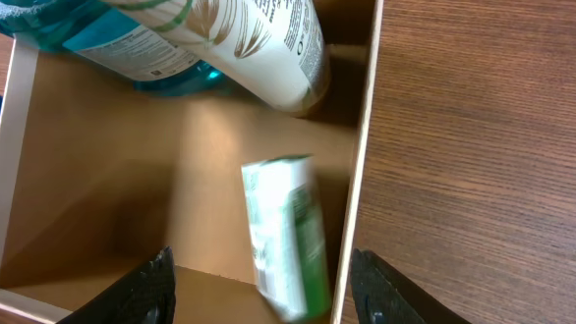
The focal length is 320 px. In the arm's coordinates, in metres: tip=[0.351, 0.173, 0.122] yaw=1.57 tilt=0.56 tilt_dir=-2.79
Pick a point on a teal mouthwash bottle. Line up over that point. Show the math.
Teal mouthwash bottle: pixel (43, 13)
Spot straight below the gripper: (306, 221)
Offset right in the image ≈ -0.094 m
Offset up in the image ≈ 0.090 m
Image right, in the arm's axes = (cos(yaw), sin(yaw)) = (cos(1.57), sin(1.57)) = (0.001, 1.000)
Image up, in the arm's axes = (-sin(yaw), cos(yaw)) = (-1.000, 0.001)
Move = offset right · image right + offset up · image up = -0.094 · (0.001, 1.000) + 0.090 · (-1.000, 0.001) = (-0.090, -0.094) m
New position = tip + move = (0.351, 0.173) + (-0.090, -0.094) = (0.261, 0.079) m
Length of the move = √((-0.090)² + (-0.094)²) = 0.130 m
Lined up before moving (within 0.02 m)? 0.130 ≥ 0.02, so no
